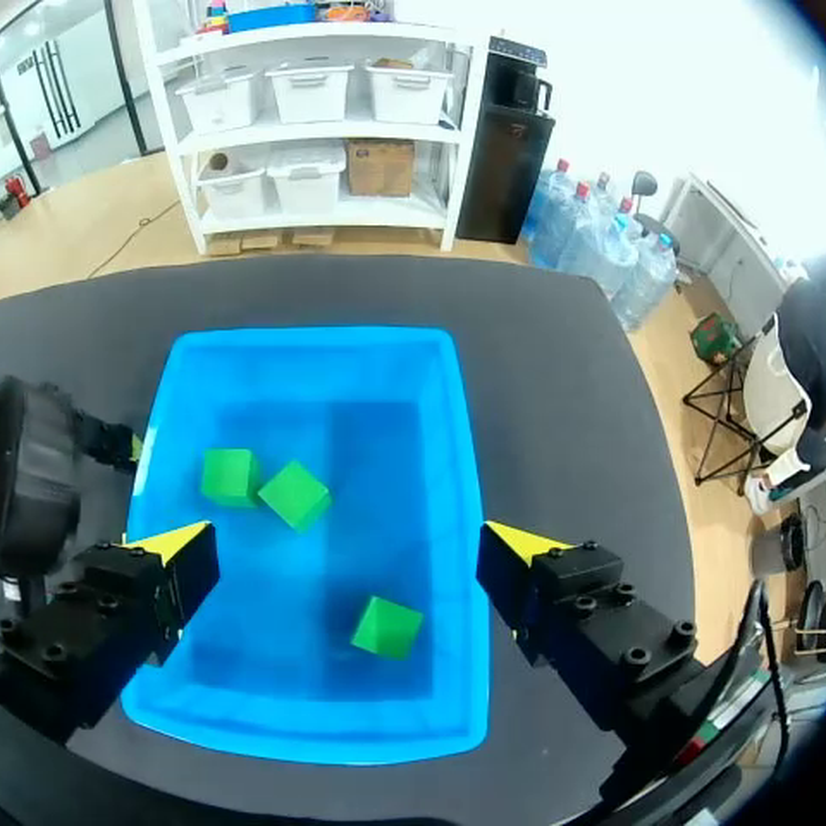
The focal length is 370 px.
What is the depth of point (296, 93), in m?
0.884
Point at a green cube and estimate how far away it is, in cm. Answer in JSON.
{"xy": [293, 491], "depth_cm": 19.7}
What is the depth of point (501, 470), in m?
0.242
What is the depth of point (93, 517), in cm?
21.4
